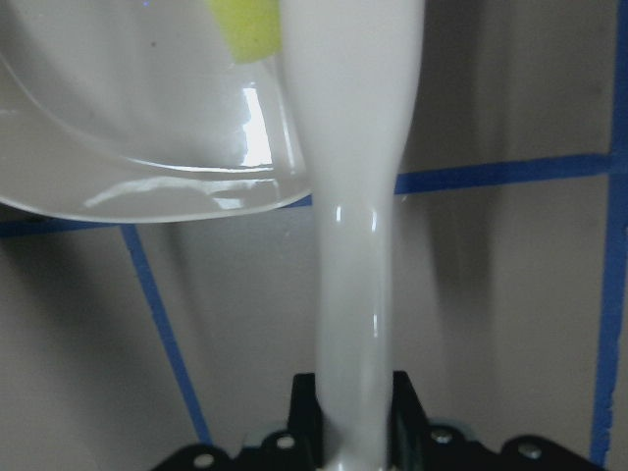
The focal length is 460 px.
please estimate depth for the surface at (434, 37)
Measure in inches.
7.2 inches.

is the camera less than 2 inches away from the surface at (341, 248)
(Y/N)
N.

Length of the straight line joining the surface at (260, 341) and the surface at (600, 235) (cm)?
18.0 centimeters.

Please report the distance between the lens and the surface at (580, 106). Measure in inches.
7.1 inches.

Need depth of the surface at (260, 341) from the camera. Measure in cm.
26.4 centimeters.

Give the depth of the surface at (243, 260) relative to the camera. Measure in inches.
9.6 inches.

